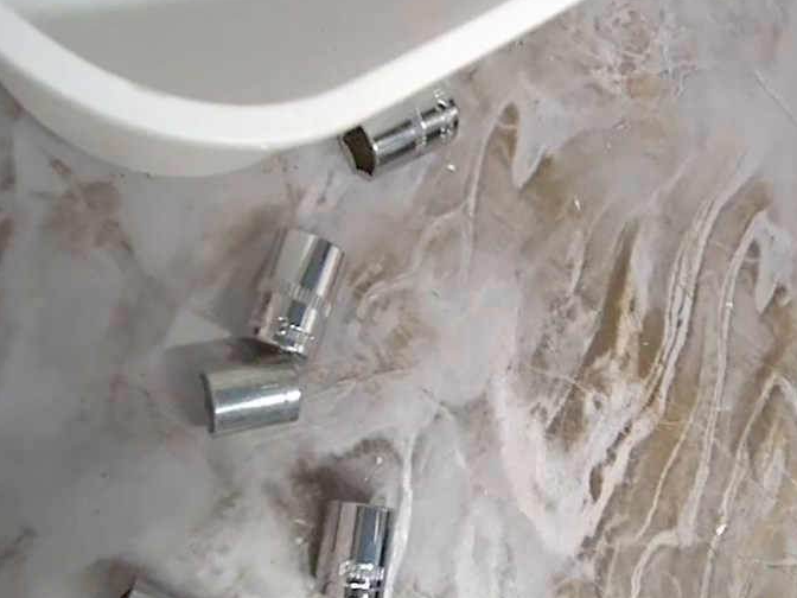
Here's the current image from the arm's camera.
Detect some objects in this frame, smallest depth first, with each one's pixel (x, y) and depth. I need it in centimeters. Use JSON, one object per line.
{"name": "silver metal socket", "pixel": [267, 393], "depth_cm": 17.4}
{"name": "silver metal socket", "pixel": [297, 286], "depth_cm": 17.6}
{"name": "silver metal socket", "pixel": [393, 139], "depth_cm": 18.8}

